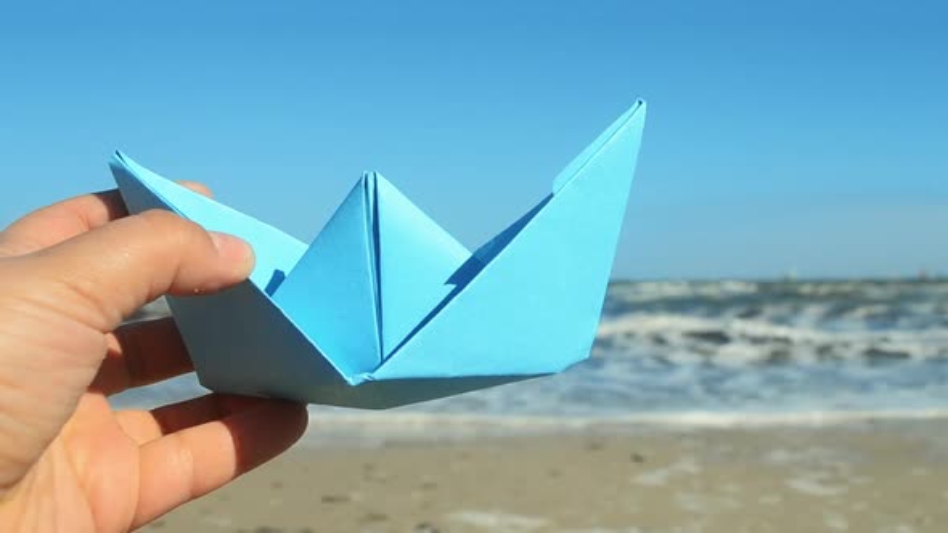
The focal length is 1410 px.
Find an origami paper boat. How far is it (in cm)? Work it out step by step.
Pixel: (405, 289)
Endpoints: (179, 318), (612, 256)
Size in pixels = √((612 - 179)² + (318 - 256)²) = 437 px
Physical size ≈ 12.2 cm
Depth = focal length · physical size / size in pixels = 1410 · 12.2 / 437 = 39.4 cm
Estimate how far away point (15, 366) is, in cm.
38.2
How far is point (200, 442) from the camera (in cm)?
46.1
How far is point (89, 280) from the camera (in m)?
0.39
